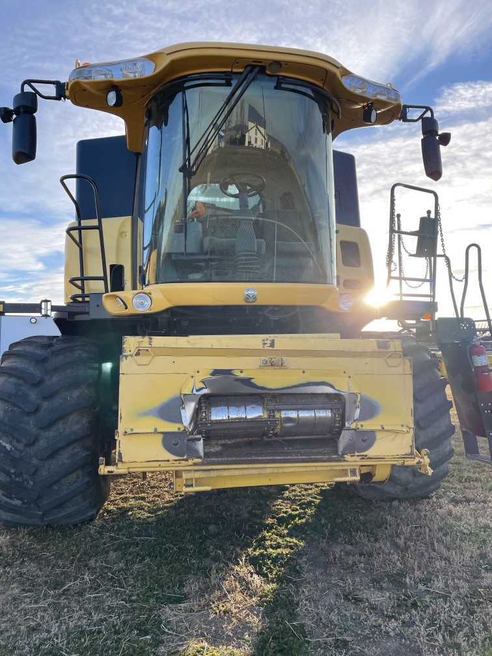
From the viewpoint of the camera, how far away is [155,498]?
385 centimetres

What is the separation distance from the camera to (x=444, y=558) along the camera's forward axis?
9.14 ft

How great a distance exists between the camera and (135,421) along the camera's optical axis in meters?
2.62

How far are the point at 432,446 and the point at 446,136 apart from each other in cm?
224

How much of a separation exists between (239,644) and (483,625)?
1.08 m

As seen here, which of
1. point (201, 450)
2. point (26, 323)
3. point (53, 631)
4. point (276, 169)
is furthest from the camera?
point (26, 323)

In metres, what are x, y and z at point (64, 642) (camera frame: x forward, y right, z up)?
(2.07, -0.77, -1.33)

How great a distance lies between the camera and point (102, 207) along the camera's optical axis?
5129 millimetres

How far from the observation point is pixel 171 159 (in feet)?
10.2

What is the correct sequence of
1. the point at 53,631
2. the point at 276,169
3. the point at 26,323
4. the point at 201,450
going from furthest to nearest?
the point at 26,323
the point at 276,169
the point at 201,450
the point at 53,631

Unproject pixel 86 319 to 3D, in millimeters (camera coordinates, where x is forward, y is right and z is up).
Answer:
(3248, -1058, 58)

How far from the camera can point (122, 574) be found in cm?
264

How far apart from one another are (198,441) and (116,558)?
87cm

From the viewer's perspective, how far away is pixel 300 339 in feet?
9.26

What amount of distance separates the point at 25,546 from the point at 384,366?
239cm

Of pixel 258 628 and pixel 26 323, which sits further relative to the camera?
pixel 26 323

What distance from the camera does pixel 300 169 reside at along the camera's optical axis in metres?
3.22

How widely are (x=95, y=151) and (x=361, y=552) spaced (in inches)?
179

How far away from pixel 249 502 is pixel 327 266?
1.88 meters

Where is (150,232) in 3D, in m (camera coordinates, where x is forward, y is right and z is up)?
(3.17, -0.62, 0.62)

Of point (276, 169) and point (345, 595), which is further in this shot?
point (276, 169)

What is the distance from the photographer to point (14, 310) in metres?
15.8

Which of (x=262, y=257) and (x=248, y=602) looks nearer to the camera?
(x=248, y=602)
